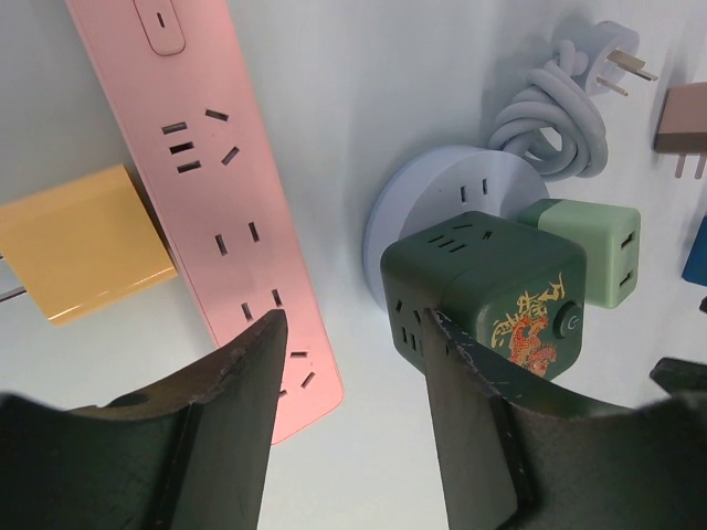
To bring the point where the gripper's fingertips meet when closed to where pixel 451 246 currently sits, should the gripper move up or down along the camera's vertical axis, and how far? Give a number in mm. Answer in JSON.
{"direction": "up", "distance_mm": 26}

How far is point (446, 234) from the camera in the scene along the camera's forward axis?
0.18 metres

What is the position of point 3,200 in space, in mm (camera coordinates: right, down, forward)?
(-119, -23, 144)

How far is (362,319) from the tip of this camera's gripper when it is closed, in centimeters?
7.7

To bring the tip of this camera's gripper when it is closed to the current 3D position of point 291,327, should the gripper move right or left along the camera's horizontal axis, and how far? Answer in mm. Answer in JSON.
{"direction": "left", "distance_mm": 25}

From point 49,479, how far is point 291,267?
5.13 inches

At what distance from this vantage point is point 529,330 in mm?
149

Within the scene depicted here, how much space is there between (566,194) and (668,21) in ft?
0.42

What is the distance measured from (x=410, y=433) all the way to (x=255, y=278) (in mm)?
158

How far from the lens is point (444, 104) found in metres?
0.21

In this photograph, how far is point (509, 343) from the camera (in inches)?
5.76

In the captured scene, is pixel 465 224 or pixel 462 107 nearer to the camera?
pixel 465 224

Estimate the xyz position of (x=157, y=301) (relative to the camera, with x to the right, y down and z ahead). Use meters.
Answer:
(-0.082, 0.014, 0.176)

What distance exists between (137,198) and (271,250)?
49 mm

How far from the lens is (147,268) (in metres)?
0.15

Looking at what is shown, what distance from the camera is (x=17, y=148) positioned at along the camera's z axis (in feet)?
0.47

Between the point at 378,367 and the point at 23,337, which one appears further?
the point at 378,367

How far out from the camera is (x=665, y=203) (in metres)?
0.33

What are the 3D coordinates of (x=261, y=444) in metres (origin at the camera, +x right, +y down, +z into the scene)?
(-0.025, 0.047, 0.114)

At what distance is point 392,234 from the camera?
0.20m

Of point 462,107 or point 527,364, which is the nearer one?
point 527,364

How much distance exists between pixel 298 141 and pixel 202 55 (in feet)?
0.18

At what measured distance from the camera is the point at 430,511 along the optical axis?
29.7 cm

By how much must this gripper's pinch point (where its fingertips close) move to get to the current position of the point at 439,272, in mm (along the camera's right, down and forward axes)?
(31, -16, 6)

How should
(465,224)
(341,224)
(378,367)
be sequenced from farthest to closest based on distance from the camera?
(378,367) > (341,224) > (465,224)

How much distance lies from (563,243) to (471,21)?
12.6 cm

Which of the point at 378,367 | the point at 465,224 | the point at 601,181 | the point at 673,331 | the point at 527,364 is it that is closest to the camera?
the point at 527,364
